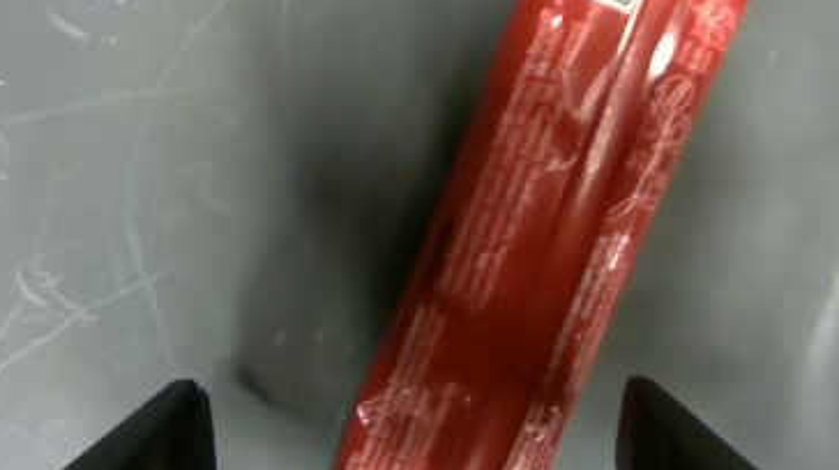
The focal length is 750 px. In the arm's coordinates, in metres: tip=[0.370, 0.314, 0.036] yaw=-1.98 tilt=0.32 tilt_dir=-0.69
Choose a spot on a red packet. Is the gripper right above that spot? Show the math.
Red packet: pixel (464, 406)
Where the gripper would land: (403, 391)
Error right in the image ≈ 0.008 m
Error up in the image ≈ -0.002 m
Image right, in the arm's axes = (cos(yaw), sin(yaw)) = (cos(-1.98), sin(-1.98)) = (-0.398, -0.917)
Image up, in the arm's axes = (-sin(yaw), cos(yaw)) = (0.917, -0.398)
Move = error right × image right + error up × image up = 0.008 × (-0.398, -0.917) + (-0.002) × (0.917, -0.398) = (-0.005, -0.007) m
Target = tip + move = (0.370, 0.314) + (-0.005, -0.007) = (0.365, 0.307) m
Distance to move = √((-0.005)² + (-0.007)²) = 0.009 m
Lined up (within 0.02 m)? 0.009 < 0.02, so yes
